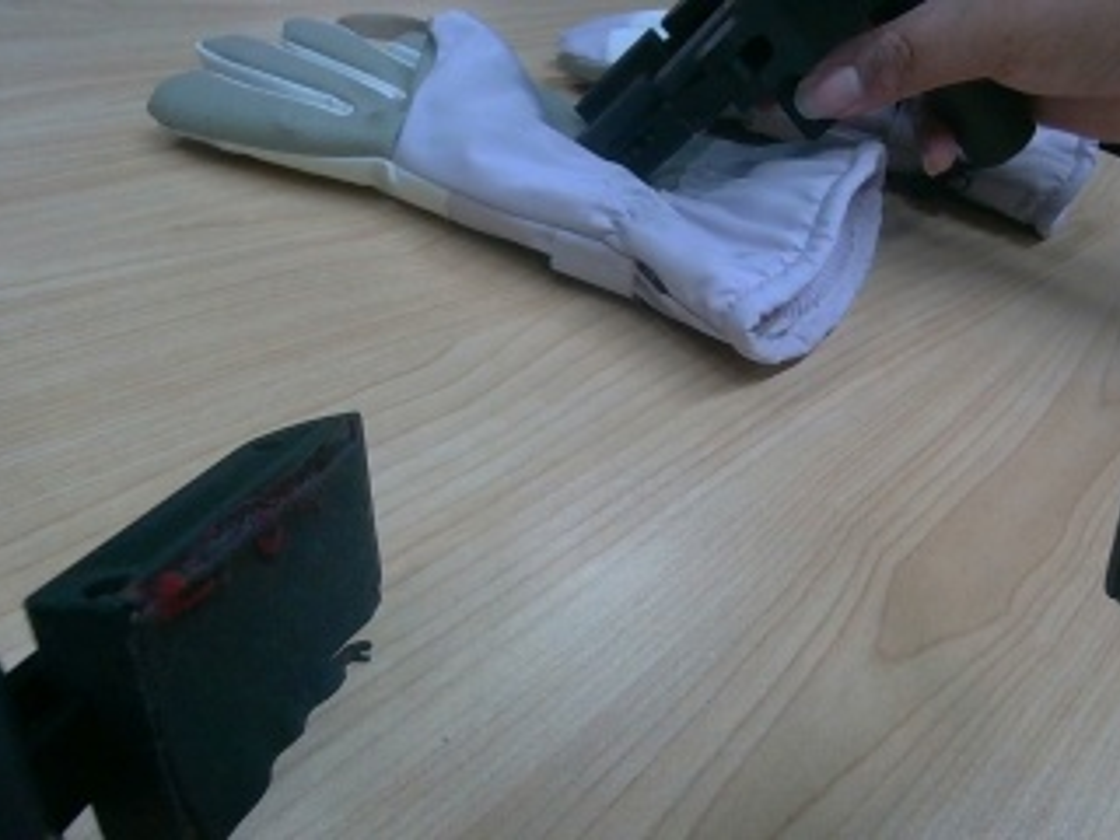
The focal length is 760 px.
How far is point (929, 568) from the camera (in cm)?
16.5
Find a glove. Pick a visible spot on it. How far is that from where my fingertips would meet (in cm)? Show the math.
Where the fingertips would meet: pixel (741, 463), depth ≈ 11.2 cm
Glove: pixel (390, 103), depth ≈ 25.1 cm
Ahead = object depth − fingertip depth = 25.1 − 11.2 = 13.9 cm
Right of the fingertips ≈ -10.3 cm
Down from the fingertips ≈ -11.2 cm
Total distance = √(ahead² + right² + down²) = √(13.9² + (-10.3)² + (-11.2)²) = 20.6 cm
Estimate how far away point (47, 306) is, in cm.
18.8
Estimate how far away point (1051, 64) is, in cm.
21.2
